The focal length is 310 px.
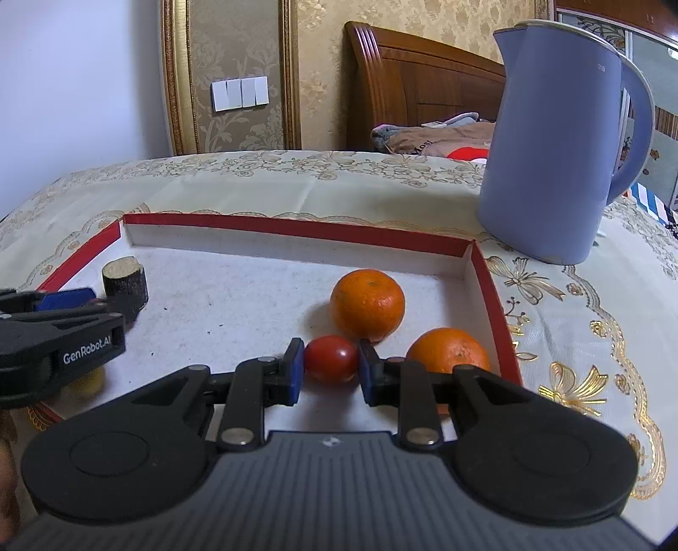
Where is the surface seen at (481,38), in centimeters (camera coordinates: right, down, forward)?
(87.7, -132.5, 131.0)

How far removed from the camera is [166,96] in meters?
0.670

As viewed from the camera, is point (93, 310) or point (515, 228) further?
point (515, 228)

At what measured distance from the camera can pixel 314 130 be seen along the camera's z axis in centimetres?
103.4

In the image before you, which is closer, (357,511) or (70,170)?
(357,511)

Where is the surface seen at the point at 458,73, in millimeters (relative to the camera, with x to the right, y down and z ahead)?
(618, -930, 1217)

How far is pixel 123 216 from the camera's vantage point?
0.831ft

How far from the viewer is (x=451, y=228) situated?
0.300m

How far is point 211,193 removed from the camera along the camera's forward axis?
0.377 m

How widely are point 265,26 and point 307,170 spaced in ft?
2.178

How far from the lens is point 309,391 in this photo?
0.151 meters

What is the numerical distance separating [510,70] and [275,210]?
0.287 meters

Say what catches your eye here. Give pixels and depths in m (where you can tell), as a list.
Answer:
- tall blue kettle [555, 148]: 0.212 m
- yellow-green fruit [86, 382]

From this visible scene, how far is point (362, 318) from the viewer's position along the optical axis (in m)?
0.165

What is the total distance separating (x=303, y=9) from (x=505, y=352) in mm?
1116

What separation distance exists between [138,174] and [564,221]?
0.626m

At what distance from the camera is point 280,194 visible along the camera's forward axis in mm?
363

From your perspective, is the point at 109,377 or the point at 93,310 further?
the point at 109,377
